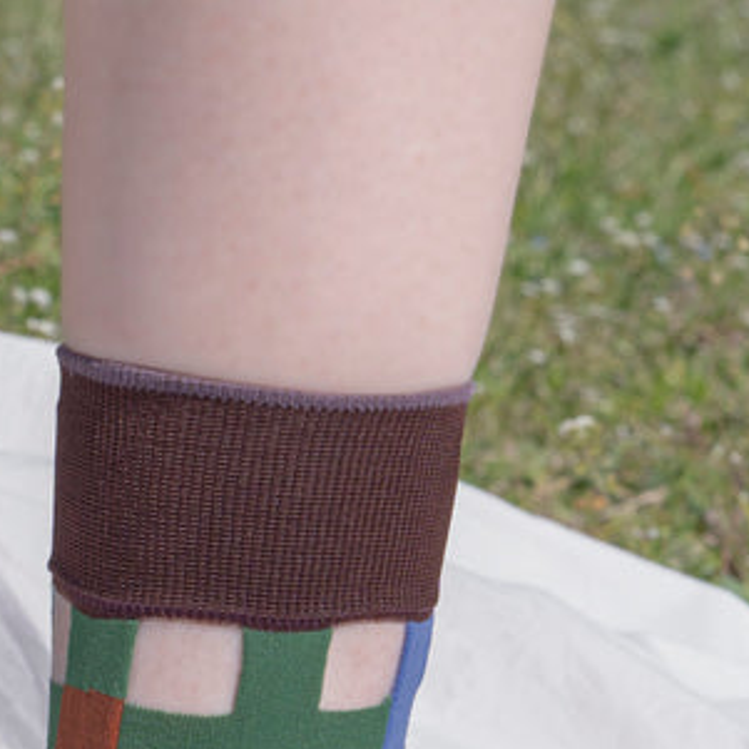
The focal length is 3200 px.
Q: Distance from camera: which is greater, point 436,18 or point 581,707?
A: Point 581,707 is deeper.
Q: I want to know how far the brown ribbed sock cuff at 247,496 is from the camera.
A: 621 millimeters.
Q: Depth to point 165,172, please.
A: Approximately 607 millimeters.
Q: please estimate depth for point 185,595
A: Estimated at 632 millimeters.
